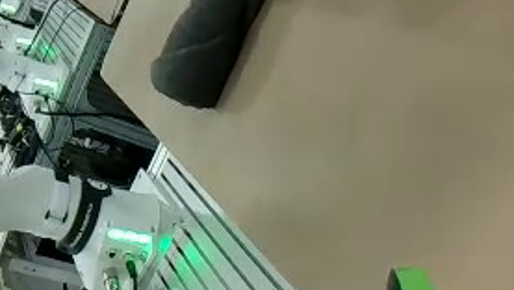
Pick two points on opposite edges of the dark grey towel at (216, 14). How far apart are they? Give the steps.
Actual size ≈ 7.0 cm
Edges: (191, 2), (248, 29)
Size in pixels = √((248 − 191)² + (29 − 2)²) = 63 px
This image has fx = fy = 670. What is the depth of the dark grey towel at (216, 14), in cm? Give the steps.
Distance from the camera = focal length × actual size / size in pixels = 670 × 7.0 / 63 = 74.4 cm
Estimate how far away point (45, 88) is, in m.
2.198
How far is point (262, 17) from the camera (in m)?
0.748
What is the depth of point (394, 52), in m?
0.529
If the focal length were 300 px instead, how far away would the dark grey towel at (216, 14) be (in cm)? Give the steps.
Distance from the camera = focal length × actual size / size in pixels = 300 × 7.0 / 63 = 33.3 cm
